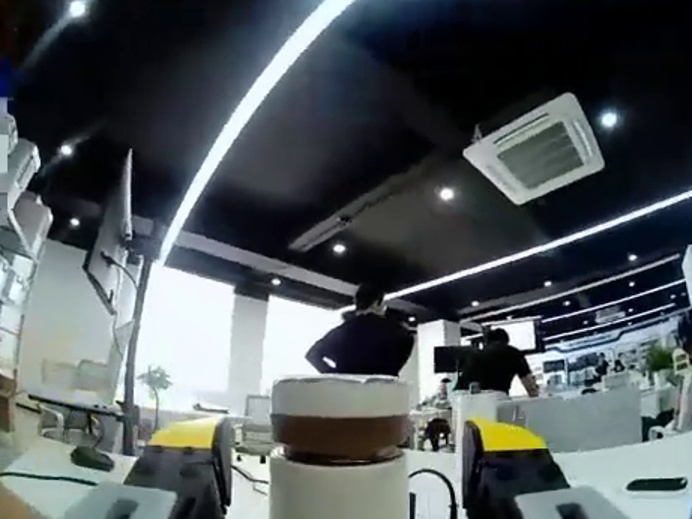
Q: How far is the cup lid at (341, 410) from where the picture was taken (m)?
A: roughly 0.10 m
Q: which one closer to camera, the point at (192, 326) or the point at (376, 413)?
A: the point at (376, 413)
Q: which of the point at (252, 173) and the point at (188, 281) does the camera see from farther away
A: the point at (188, 281)
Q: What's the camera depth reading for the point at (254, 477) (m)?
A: roughly 0.57 m
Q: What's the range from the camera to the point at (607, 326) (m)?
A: roughly 4.66 m
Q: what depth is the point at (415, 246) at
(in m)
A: roughly 4.13 m
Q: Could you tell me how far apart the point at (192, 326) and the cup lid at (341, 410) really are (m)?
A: roughly 4.86 m
